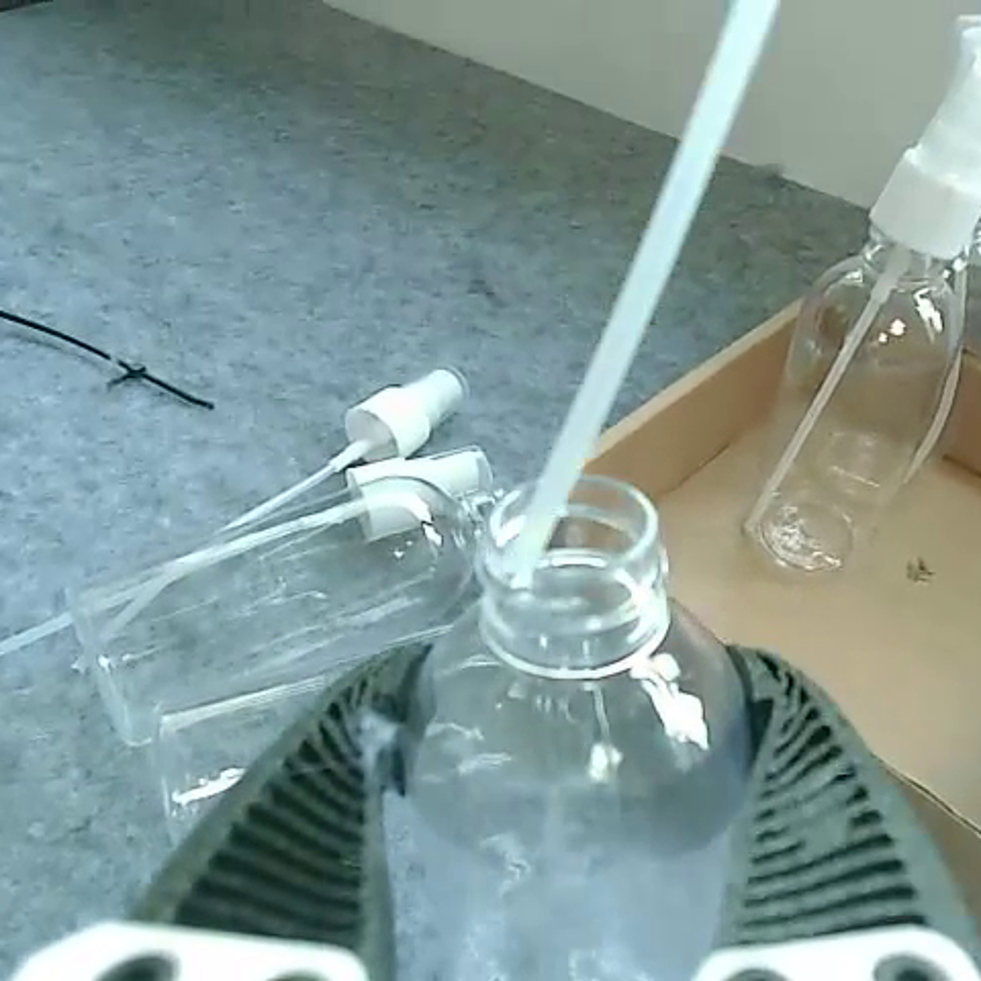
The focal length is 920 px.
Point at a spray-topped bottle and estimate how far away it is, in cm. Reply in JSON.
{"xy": [867, 379], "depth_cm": 23.7}
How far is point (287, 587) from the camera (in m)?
0.26
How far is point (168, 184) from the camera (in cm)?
42.6
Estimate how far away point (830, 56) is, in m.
0.44
